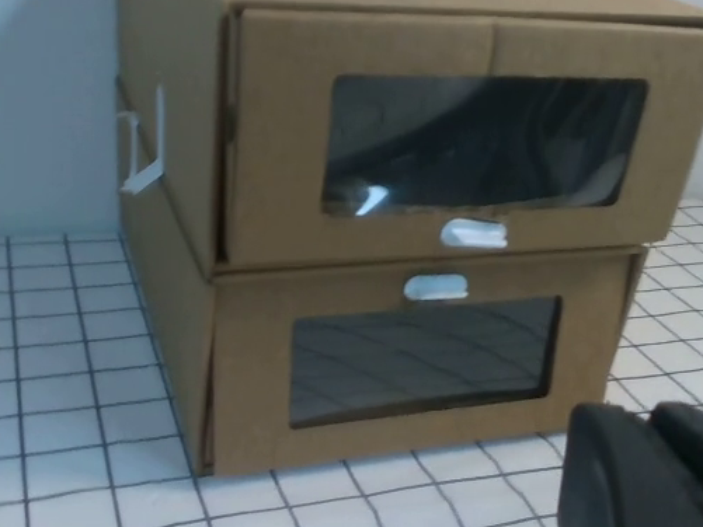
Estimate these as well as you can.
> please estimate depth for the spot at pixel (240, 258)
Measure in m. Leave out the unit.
0.412
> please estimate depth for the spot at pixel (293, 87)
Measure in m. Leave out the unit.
0.381
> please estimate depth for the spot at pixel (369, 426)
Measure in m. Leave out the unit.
0.496
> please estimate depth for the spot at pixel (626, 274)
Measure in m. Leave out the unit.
0.508
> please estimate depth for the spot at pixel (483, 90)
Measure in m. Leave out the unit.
0.423
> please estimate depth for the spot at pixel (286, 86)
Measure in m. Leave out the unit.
0.380
